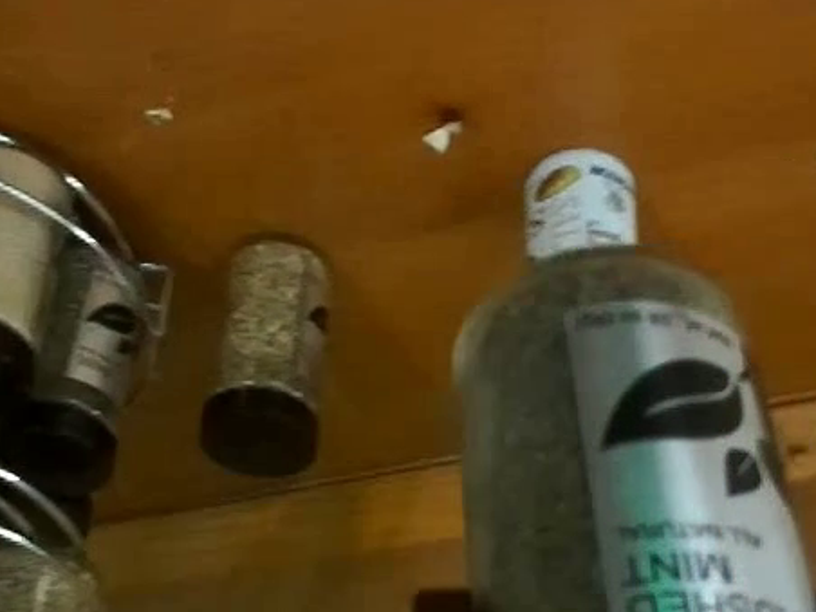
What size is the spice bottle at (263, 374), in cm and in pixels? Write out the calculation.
Real size ≈ 9.4 cm
Edges: (255, 475), (274, 239)
Apparent size = sqrt((274 - 255)^2 + (475 - 239)^2) = 237 px
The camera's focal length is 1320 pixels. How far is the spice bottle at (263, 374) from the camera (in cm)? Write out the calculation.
Depth = focal length * real size / apparent size = 1320 * 9.4 / 237 = 52.4 cm
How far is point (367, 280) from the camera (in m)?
0.545
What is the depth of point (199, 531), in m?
0.694
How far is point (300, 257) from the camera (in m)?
0.519
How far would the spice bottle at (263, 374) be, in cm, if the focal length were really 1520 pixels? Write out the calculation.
Depth = focal length * real size / apparent size = 1520 * 9.4 / 237 = 60.3 cm
